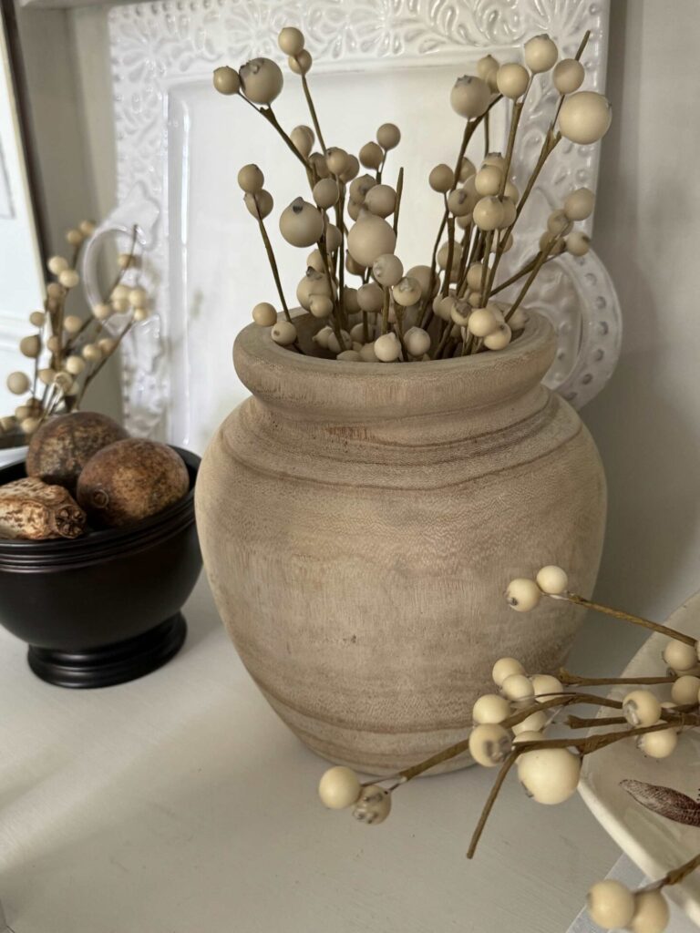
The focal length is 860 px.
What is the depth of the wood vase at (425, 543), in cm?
34.0
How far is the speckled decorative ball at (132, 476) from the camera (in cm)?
47.5
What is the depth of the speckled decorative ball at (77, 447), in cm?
51.0
